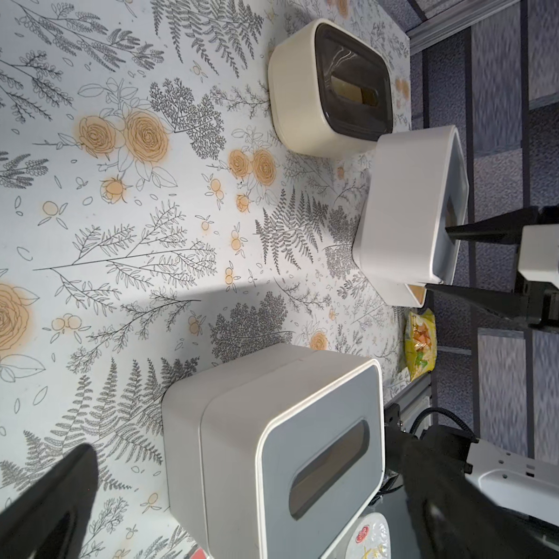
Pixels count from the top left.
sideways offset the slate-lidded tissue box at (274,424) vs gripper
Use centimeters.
It comes to 1.8 cm right.
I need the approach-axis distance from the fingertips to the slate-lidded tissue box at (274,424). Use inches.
Around 3.1 in to go.
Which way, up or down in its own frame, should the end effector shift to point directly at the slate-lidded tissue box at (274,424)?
Move the gripper down.
